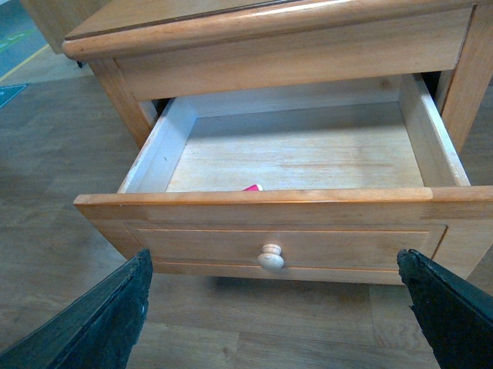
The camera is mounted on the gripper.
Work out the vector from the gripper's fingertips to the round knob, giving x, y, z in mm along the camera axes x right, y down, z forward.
(15, 45, 185)
